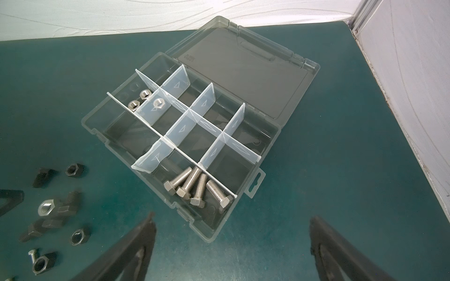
If this camera image were flipped horizontally once, which side of the black nut near (74, 171) would the bolt near (183, 190) be on: right or left? Answer in JSON.
=> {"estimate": "left"}
Sweeping your eyes left to right across the picture, which one do you see second, the bolt near (183, 190) or the black nut near (74, 171)? Answer in JSON.
=> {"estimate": "the bolt"}
For someone standing in front of the camera and facing it, is the silver nut near (47, 206) to their right or left? Answer in JSON.
=> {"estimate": "right"}
